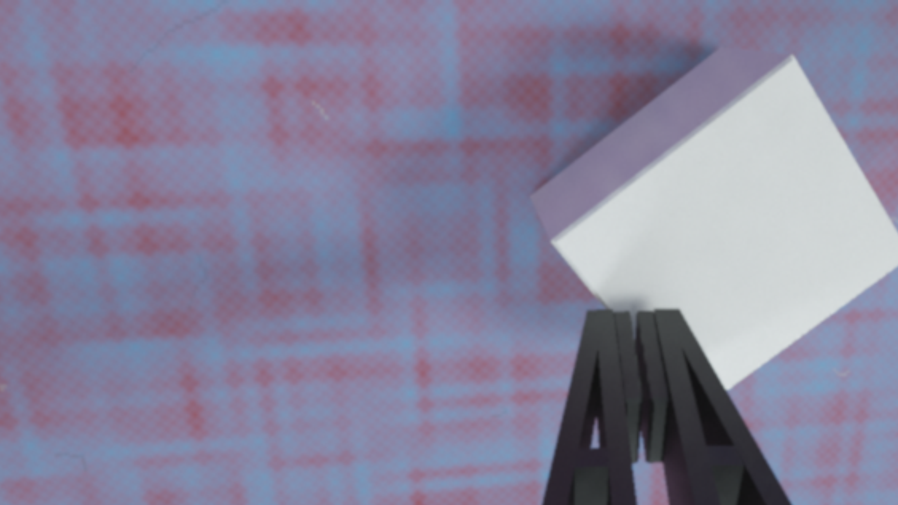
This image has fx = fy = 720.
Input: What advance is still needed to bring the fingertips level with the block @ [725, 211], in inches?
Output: About 0.3 inches.
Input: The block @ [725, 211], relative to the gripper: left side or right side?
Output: right
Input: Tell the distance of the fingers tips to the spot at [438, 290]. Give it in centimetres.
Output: 3.9 centimetres in a straight line.
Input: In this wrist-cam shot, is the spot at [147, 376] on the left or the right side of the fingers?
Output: Going by the photo, left.
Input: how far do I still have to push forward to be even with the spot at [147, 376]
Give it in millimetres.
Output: About 12 millimetres, forward only.
